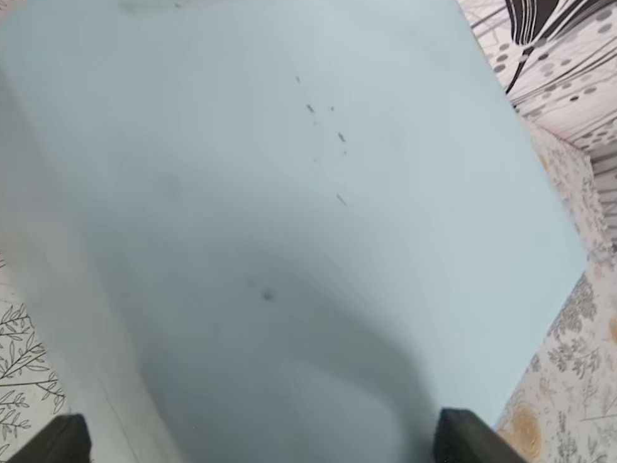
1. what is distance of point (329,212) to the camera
103 mm
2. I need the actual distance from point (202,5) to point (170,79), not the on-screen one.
22 mm
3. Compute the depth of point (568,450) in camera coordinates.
451 mm
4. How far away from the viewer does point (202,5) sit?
94 mm
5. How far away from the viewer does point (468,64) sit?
167 mm
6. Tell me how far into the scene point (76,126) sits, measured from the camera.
71 mm
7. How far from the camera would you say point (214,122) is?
89 mm
